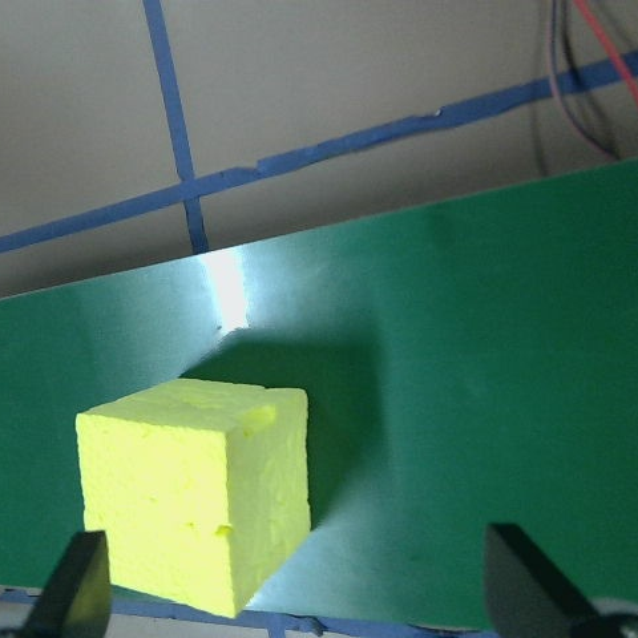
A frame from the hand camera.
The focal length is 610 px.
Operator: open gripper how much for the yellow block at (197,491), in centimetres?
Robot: 8 cm
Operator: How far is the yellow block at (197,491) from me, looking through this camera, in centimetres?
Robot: 20 cm
